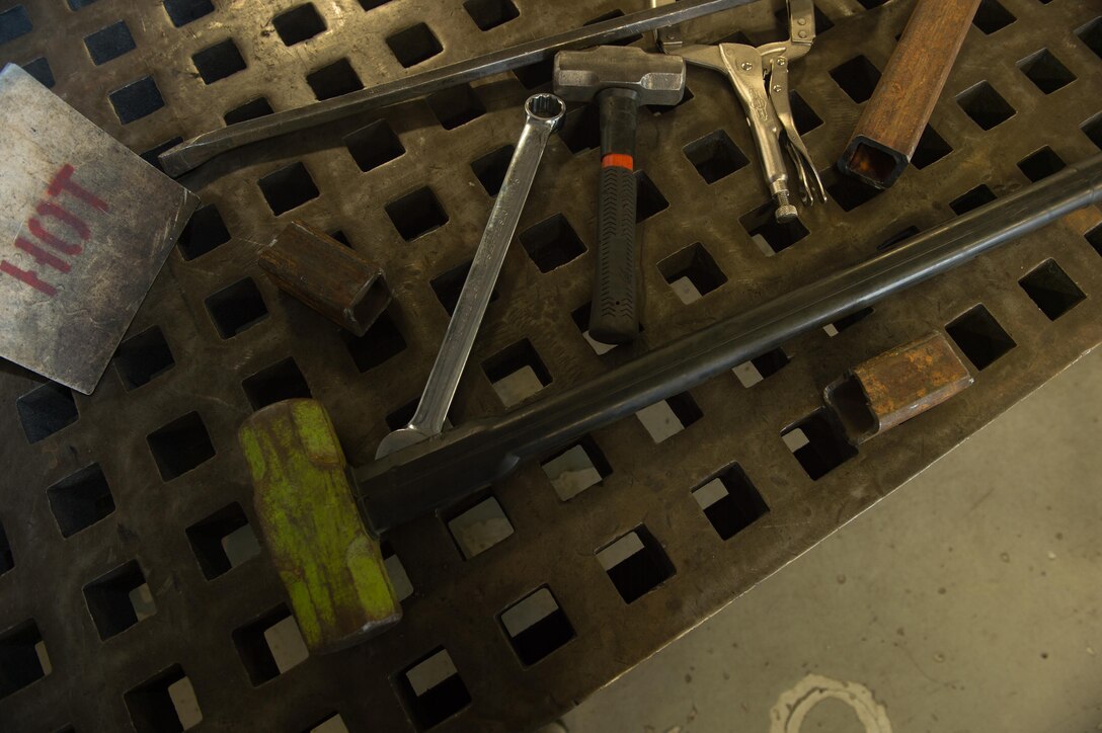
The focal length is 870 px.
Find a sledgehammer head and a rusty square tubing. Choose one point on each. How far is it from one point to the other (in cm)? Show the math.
Sledgehammer head: at (315, 526), depth ≈ 58.4 cm
Rusty square tubing: at (897, 386), depth ≈ 64.0 cm
Offset in the image plane ≈ 42.1 cm
Depth offset = 64.0 - 58.4 = 5.6 cm
Straight-line distance = √(offset in the image plane² + depth offset²) = √(42.1² + 5.6²) = 42.5 cm
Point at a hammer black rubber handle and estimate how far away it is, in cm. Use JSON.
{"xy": [616, 223], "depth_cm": 68.1}
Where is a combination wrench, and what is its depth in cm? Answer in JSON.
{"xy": [480, 275], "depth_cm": 67.2}
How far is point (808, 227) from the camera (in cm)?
71.8
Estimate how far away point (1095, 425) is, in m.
0.962
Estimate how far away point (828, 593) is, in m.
0.904
